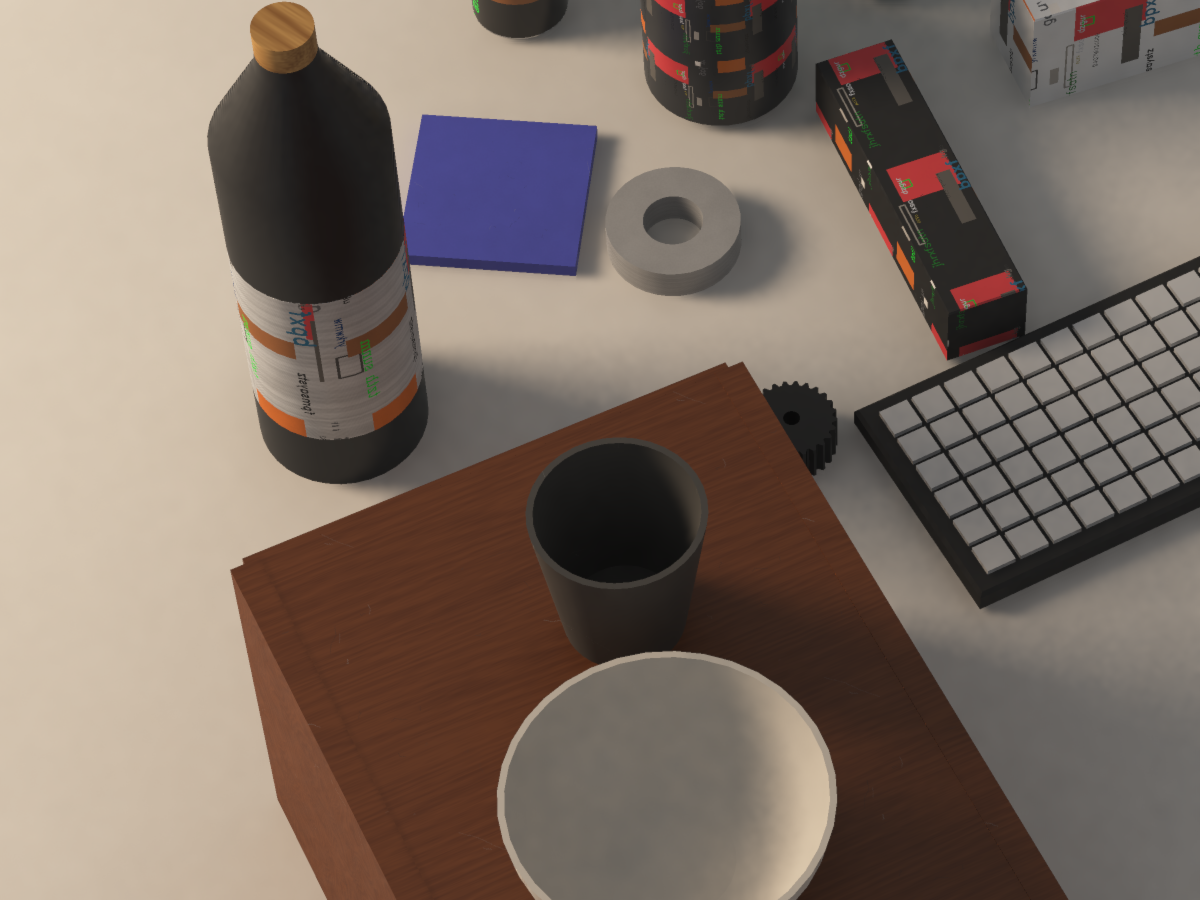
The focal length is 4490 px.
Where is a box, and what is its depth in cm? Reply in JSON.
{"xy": [920, 200], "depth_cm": 233.9}
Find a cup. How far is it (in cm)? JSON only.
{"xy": [619, 544], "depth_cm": 200.7}
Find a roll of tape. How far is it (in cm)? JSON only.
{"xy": [673, 260], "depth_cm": 235.2}
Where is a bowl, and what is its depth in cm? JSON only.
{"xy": [667, 785], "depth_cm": 194.9}
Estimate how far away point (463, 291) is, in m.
2.370
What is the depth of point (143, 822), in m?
2.194
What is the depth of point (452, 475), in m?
2.054
